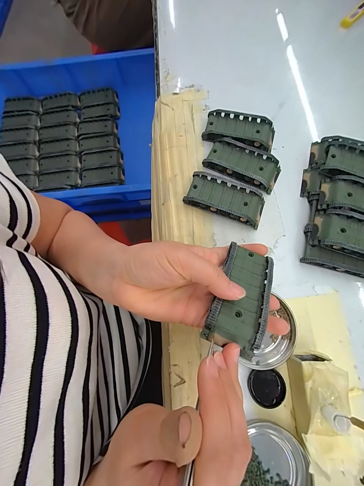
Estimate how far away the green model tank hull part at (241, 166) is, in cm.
26.5
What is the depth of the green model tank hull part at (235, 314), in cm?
17.5
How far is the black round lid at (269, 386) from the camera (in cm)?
20.2
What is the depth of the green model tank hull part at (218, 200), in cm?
24.9
